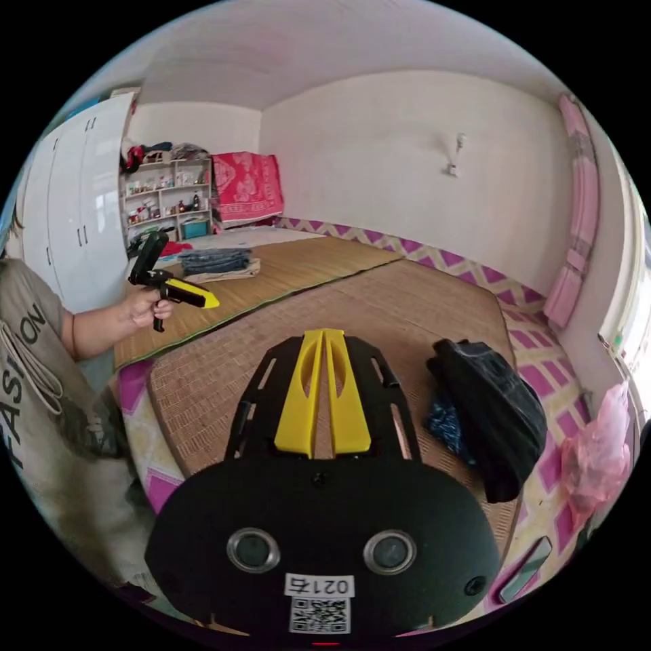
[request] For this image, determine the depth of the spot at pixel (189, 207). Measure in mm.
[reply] About 2037 mm.
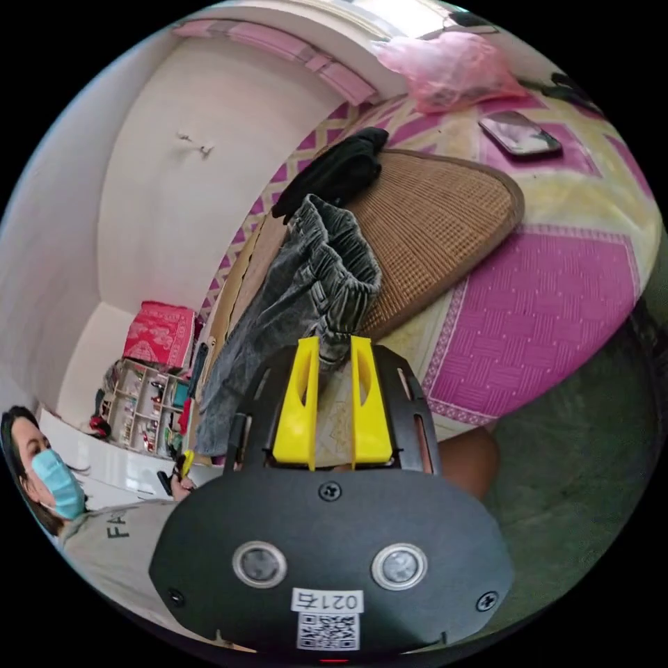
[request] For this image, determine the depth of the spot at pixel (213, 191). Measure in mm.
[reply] About 1532 mm.
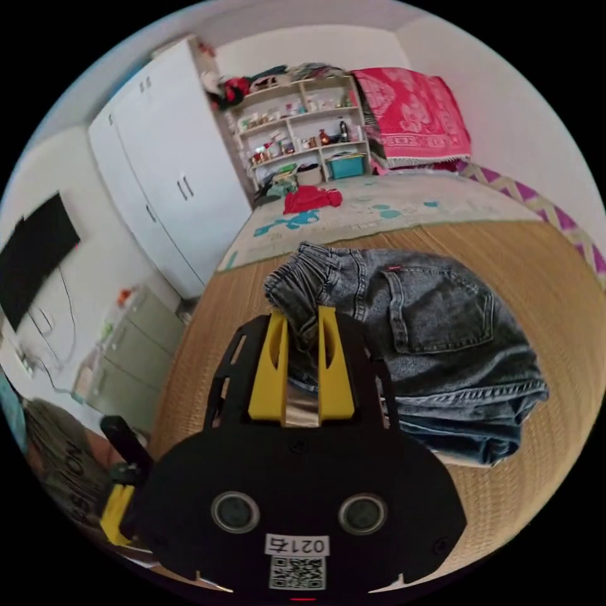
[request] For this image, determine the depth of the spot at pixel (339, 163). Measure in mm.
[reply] About 1624 mm.
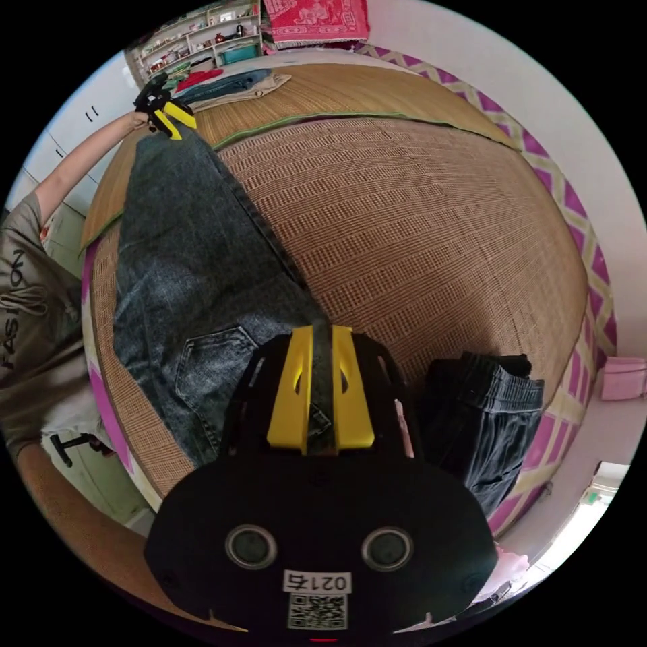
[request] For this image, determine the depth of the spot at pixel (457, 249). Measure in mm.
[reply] About 284 mm.
